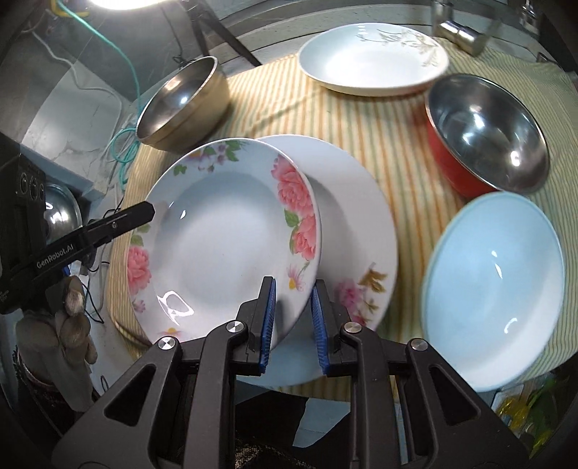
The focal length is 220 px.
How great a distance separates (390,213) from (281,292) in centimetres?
8.5

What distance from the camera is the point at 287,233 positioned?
0.15 metres

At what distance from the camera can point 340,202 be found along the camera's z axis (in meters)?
0.15

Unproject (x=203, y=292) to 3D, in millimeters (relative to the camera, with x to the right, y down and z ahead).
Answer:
(-71, 53, 167)

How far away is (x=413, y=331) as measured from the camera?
0.424 feet

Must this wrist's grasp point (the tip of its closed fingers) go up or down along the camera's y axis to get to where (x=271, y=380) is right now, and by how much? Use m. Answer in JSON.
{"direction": "down", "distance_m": 0.071}

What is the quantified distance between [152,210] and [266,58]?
0.37 meters

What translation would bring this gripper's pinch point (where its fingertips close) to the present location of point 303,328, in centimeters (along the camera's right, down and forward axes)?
(0.8, 3.0, 0.7)

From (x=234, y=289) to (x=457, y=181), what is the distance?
0.581ft

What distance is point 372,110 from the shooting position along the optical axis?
0.18 meters

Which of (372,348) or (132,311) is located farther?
(132,311)

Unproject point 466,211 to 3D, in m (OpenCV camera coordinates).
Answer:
(0.088, -0.008, 0.086)

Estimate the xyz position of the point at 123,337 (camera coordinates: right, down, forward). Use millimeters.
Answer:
(-278, 182, 260)

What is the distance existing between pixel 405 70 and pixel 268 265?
260 millimetres

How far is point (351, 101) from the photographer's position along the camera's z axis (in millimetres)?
196

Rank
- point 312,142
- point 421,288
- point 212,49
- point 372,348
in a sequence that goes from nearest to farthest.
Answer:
1. point 372,348
2. point 421,288
3. point 312,142
4. point 212,49

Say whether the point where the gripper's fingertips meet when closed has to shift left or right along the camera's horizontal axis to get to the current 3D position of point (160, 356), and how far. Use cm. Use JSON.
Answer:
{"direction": "left", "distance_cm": 4.6}

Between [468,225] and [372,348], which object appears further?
[468,225]

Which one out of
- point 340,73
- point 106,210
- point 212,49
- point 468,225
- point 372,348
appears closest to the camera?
point 372,348

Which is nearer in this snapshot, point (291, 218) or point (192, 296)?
point (291, 218)

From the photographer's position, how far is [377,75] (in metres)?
0.20

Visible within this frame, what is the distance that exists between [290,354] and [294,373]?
1.4 cm

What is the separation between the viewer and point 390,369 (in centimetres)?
6.5

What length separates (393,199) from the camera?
0.16 m

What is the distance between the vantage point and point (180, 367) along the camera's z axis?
62mm

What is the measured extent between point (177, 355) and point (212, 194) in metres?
0.15

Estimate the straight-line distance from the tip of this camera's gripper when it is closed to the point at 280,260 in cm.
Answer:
2.4
